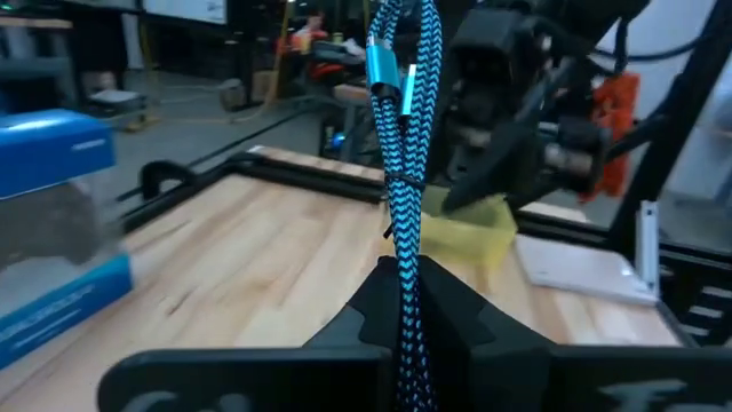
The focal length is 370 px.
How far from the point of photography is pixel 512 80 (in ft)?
0.87

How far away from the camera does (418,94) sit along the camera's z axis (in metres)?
0.11

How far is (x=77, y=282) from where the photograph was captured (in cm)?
33.9

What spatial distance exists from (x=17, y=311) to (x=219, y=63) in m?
4.84

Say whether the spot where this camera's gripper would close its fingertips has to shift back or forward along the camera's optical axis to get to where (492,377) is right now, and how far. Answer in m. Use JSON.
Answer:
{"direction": "back", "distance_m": 0.060}

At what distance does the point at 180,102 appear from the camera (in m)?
4.02

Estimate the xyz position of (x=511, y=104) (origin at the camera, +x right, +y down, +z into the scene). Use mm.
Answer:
(107, -79, 279)

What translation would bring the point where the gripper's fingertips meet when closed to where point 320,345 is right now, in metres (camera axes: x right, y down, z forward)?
(-0.018, 0.003, -0.050)

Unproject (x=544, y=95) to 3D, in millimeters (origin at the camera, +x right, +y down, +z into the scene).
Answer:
(135, -88, 284)

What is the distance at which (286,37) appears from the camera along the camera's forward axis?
3.76 m

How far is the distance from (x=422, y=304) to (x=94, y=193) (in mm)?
369

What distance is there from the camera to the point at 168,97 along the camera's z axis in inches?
160.79

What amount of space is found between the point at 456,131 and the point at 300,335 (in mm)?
250

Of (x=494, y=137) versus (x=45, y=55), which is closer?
(x=494, y=137)

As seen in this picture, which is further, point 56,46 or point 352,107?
point 56,46

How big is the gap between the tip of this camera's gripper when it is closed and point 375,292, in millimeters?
31

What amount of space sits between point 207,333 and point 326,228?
10.14 inches

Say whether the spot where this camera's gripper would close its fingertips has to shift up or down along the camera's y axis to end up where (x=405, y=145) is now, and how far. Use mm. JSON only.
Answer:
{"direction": "up", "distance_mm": 38}

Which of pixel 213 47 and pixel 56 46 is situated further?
pixel 213 47

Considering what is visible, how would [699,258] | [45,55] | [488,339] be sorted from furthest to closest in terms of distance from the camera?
1. [45,55]
2. [699,258]
3. [488,339]

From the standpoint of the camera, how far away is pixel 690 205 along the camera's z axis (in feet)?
10.66

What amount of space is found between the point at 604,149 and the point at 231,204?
1.735 ft

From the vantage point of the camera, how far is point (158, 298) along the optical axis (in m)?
0.39

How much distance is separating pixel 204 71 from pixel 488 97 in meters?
5.06

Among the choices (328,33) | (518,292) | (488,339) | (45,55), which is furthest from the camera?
(328,33)

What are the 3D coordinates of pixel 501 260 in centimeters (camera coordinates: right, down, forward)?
(20.2, 7.7, 56.6)

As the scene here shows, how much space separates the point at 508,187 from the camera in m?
0.28
